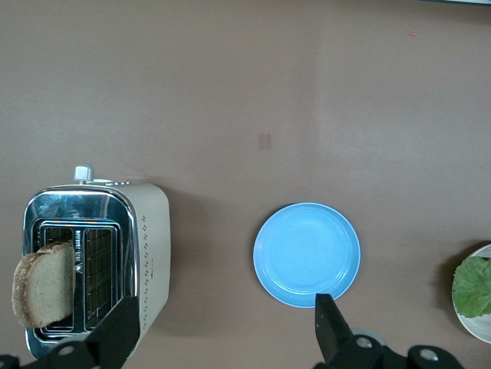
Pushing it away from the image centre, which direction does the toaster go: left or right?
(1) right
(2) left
(2)
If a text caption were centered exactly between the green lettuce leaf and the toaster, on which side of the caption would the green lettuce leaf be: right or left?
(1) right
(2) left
(1)
